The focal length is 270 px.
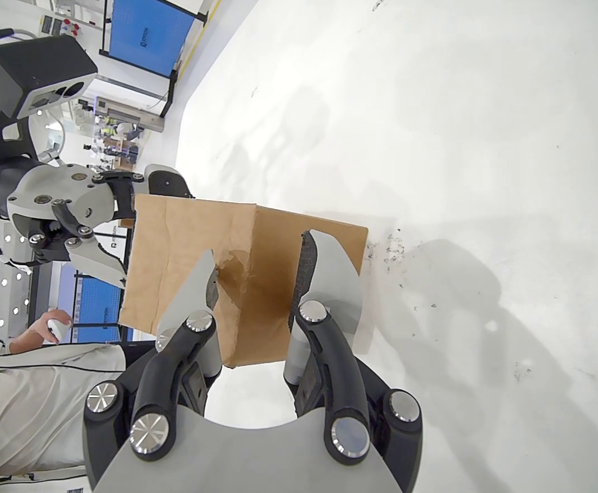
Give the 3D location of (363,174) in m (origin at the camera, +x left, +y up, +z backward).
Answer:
(-0.039, 0.046, -0.185)

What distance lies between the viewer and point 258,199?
0.300m

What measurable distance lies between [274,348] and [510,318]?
4.06 inches

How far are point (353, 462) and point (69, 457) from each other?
3.086ft

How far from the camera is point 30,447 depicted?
0.534 m

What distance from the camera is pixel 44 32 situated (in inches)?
96.06

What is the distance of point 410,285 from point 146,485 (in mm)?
137

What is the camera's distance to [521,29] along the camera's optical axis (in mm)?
120

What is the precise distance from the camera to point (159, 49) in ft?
8.885

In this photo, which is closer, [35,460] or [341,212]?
[341,212]

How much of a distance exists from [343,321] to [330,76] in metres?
0.207

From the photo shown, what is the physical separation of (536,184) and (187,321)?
0.463 feet

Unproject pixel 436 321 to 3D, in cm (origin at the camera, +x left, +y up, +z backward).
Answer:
(-6.5, -3.7, -13.7)

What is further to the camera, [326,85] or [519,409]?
[326,85]

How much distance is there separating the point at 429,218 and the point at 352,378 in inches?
4.10

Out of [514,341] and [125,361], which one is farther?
[125,361]

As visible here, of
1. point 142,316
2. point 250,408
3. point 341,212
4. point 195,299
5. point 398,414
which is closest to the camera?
point 398,414

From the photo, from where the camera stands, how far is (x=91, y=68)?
16.6 cm

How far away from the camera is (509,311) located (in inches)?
4.52

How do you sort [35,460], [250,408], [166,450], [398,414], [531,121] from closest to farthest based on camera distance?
[166,450]
[398,414]
[531,121]
[250,408]
[35,460]

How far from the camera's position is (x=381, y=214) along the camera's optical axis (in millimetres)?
170

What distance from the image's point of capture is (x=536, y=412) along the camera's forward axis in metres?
0.102

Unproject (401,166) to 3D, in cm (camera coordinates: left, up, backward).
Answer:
(-5.6, 4.4, -16.3)
